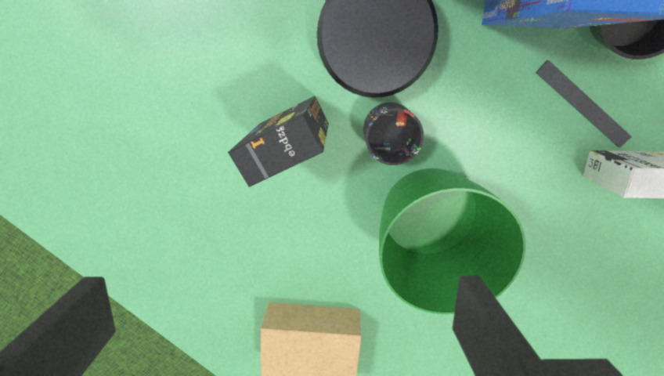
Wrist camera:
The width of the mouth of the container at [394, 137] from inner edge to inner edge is 4.0 cm.
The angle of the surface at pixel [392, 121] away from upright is 90 degrees.
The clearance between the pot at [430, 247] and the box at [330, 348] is 7.6 cm.
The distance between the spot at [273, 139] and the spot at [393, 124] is 12.2 cm.
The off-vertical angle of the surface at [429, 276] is 8 degrees.
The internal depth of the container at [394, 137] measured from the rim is 2.9 cm.
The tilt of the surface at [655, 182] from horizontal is 0 degrees.
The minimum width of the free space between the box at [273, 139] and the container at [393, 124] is 2.9 cm.
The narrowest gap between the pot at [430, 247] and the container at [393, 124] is 1.6 cm.
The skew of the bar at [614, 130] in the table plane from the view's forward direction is 57 degrees.
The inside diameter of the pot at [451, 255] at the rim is 10.0 cm.
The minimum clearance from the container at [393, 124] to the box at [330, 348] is 16.5 cm.
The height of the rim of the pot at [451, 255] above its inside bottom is 7.2 cm.
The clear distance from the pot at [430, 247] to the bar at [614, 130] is 9.7 cm.
